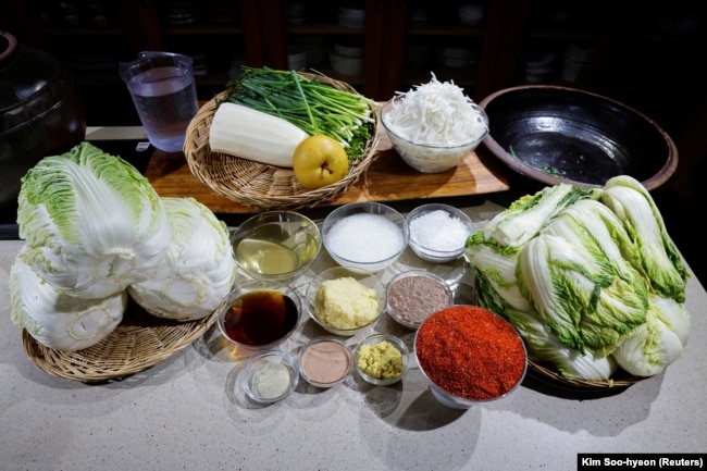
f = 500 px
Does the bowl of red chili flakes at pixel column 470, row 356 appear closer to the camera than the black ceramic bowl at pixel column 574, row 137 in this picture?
Yes

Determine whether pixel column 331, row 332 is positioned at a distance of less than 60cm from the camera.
No

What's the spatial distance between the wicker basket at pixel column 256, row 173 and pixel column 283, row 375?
49.9cm

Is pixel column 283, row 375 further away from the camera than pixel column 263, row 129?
No

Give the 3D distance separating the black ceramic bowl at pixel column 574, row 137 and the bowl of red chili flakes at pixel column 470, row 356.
72.4cm

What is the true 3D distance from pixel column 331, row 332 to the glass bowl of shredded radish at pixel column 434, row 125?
50.3cm

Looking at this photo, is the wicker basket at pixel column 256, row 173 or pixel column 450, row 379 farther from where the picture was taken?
The wicker basket at pixel column 256, row 173

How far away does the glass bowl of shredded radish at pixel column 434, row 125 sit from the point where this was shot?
107.6cm

